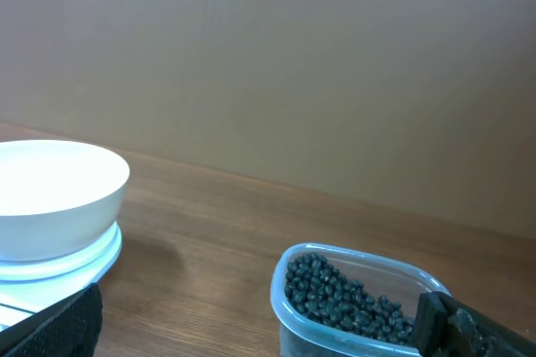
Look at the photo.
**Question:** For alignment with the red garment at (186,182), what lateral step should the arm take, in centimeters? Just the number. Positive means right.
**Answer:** Red garment not found.

**Question:** Does this frame include the bowl? Answer yes or no.
**Answer:** Yes.

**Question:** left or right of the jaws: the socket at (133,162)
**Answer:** Not found.

